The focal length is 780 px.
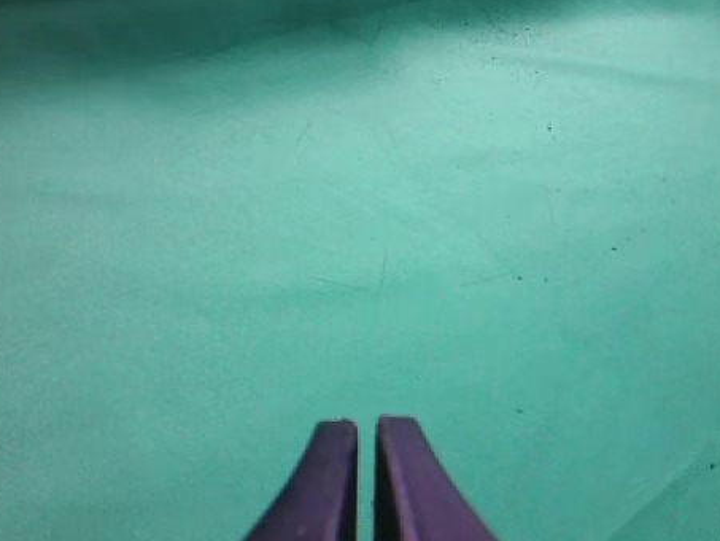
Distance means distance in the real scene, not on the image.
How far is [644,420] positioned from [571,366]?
3.3 centimetres

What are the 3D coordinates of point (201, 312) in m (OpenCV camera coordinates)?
(-0.059, 0.016, 0.291)

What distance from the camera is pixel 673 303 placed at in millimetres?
349

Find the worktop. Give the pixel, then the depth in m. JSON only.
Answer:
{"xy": [169, 204], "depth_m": 0.333}

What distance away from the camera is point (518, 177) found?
1.316 feet

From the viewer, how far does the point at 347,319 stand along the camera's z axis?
0.994ft

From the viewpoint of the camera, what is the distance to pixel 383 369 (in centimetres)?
28.7

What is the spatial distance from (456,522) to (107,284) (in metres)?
0.232

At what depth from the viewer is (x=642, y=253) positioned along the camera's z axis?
1.221 feet

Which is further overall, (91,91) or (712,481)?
(91,91)

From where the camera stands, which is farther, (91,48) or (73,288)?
(91,48)

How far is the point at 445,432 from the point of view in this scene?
0.890 ft

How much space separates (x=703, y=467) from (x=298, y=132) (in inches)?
9.26

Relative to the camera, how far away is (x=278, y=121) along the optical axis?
1.301 feet

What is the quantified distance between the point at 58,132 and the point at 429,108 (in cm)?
19.5

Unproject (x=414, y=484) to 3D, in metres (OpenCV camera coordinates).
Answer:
(0.007, 0.026, 0.095)

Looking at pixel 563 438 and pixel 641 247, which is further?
pixel 641 247

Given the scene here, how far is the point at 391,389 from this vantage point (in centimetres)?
28.1
